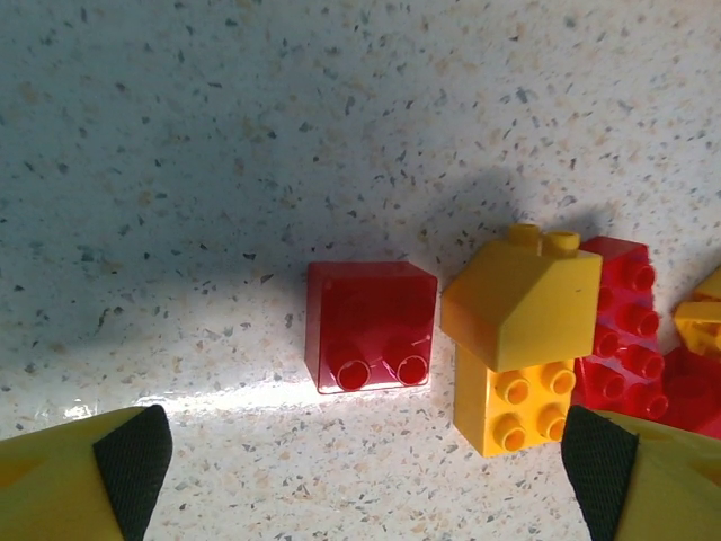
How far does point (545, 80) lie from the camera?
5.26 inches

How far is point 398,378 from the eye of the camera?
0.116 m

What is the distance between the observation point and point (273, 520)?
140 mm

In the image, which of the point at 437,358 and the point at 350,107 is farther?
the point at 437,358

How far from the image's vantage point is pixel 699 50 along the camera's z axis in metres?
0.147

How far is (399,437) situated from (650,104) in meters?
0.141

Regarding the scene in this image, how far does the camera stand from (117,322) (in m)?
0.113

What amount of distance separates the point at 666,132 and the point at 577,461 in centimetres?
12.5

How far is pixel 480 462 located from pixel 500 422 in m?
0.037

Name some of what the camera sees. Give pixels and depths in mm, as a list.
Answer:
- table (227, 135): 111 mm
- single red brick (370, 326): 113 mm

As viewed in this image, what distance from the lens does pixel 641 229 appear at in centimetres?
15.8

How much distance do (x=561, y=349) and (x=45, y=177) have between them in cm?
13.7

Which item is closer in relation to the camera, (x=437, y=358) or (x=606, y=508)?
(x=606, y=508)

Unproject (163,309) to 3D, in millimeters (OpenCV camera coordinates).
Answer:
(-52, 11, 116)

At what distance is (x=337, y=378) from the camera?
0.109 meters

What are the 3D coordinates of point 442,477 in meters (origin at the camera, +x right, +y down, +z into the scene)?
(0.029, 0.074, 0.157)

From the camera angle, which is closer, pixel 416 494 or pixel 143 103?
pixel 143 103

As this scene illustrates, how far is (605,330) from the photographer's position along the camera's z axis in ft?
0.441
